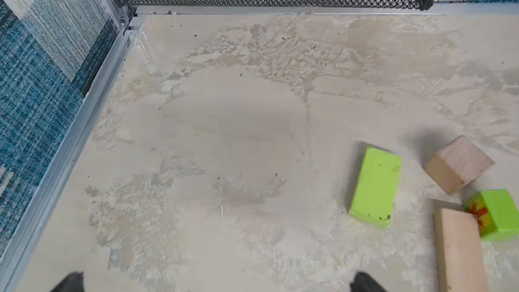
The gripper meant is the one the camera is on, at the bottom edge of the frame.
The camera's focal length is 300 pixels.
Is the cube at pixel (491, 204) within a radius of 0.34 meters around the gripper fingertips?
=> Yes
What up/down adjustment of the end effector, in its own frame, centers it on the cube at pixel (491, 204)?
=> Down by 0.066 meters
